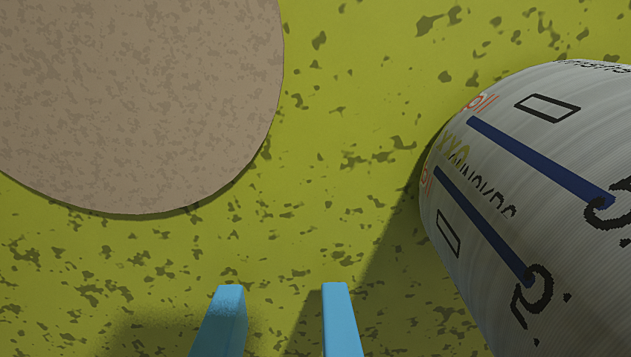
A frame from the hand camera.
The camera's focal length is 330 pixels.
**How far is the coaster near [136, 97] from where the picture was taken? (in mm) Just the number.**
81

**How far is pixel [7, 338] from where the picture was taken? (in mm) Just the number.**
122

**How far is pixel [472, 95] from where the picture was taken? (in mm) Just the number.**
86

